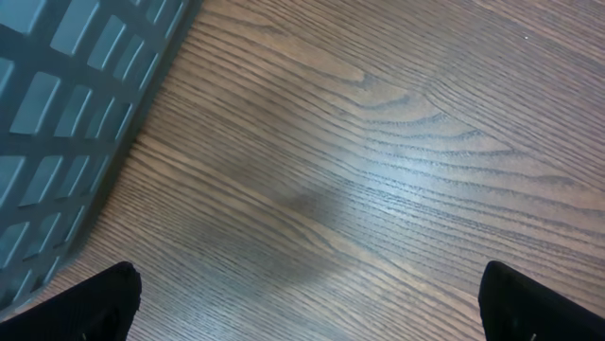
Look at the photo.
distance camera to the surface at 431,211 (centimetres)	24.2
the surface at 143,126 distance from lens (centimetres)	24.1
the surface at 544,56 observed depth (centimetres)	24.2
distance between the surface at 431,211 and the surface at 267,170 (centimetres)	13.4
direct distance the surface at 339,189–the surface at 554,163 (centimetres)	17.3
